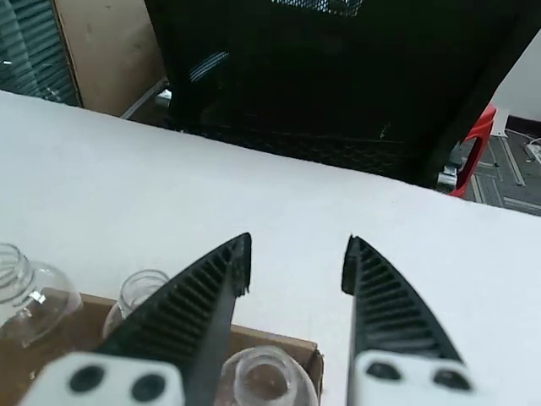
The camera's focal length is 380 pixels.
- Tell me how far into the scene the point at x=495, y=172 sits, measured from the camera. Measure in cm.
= 173.3
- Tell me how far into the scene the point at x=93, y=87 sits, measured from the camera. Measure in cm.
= 112.0
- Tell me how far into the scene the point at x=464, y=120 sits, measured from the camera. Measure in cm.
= 48.0
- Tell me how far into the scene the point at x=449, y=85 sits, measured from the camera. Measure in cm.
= 45.3
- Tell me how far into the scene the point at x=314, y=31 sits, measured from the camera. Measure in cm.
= 44.6
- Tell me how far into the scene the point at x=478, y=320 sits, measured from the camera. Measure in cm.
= 28.0
